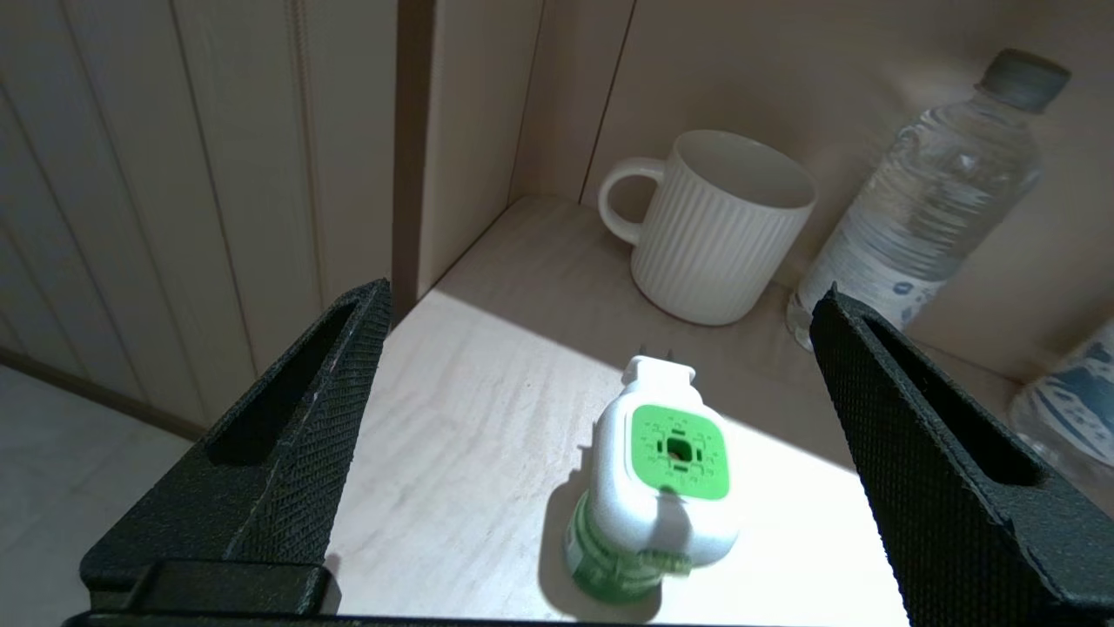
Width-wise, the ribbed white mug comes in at 11.4 cm.
